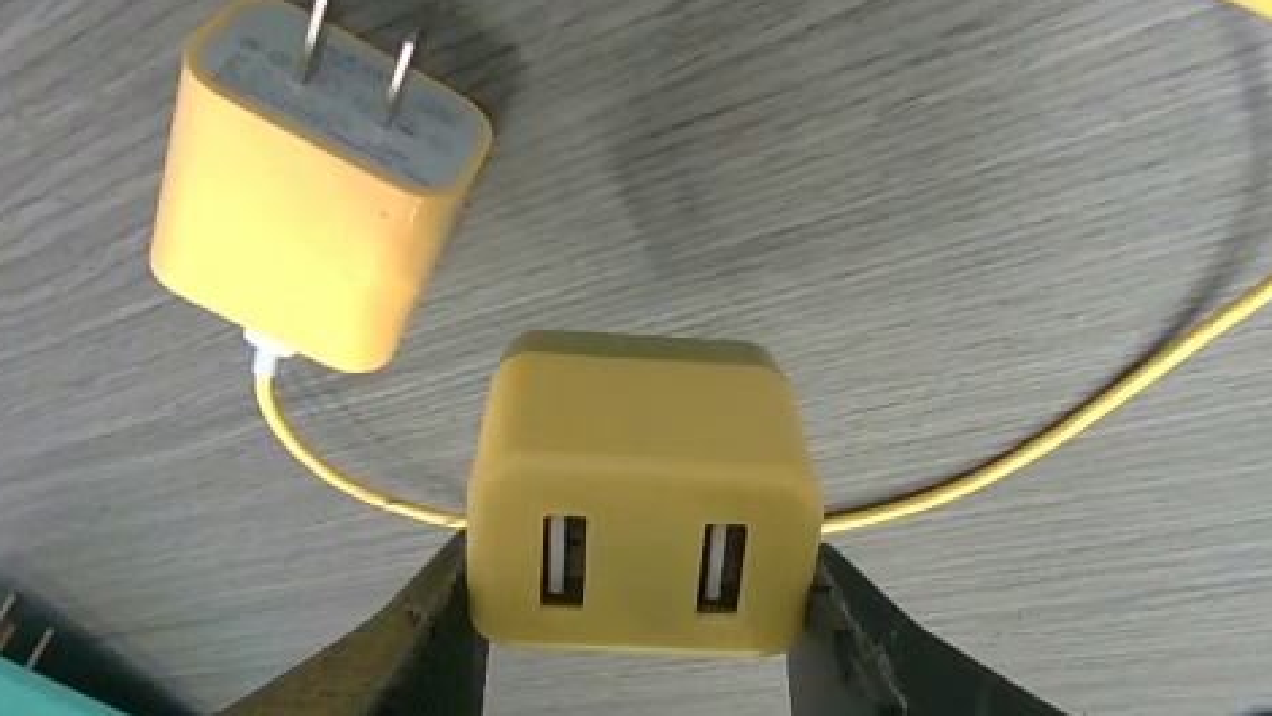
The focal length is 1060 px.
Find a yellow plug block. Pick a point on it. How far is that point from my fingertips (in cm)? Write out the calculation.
Where the fingertips would meet: at (651, 552), depth ≈ 14.9 cm
Yellow plug block: at (646, 495), depth ≈ 11.5 cm
Ahead = object depth - fingertip depth = 11.5 - 14.9 = -3.4 cm
Right of the fingertips ≈ 0.0 cm
Down from the fingertips ≈ -1.0 cm
Total distance = √(ahead² + right² + down²) = √((-3.4)² + 0.0² + (-1.0)²) = 3.5 cm
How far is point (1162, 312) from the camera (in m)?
0.170
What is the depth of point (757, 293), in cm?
18.3
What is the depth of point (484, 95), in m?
0.165
